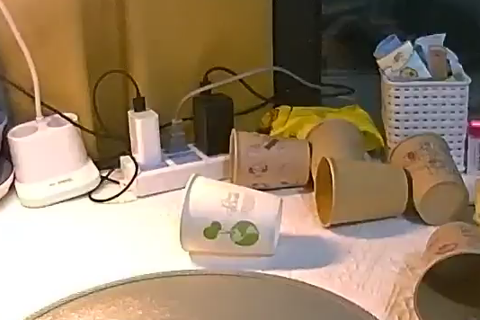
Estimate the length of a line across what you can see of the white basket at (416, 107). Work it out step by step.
Physical span: about 10.1 cm
Edge pixels: (384, 124), (467, 123)
Apparent span = sqrt((467 - 384)^2 + (124 - 123)^2) = 83 px
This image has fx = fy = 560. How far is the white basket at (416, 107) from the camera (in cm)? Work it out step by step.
Distance = focal length * physical span / apparent span = 560 * 10.1 / 83 = 68.1 cm
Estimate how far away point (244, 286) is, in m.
0.454
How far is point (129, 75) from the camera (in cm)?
62.4
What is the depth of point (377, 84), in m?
0.790
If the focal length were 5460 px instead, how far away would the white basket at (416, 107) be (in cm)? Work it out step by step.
Distance = focal length * physical span / apparent span = 5460 * 10.1 / 83 = 664.4 cm
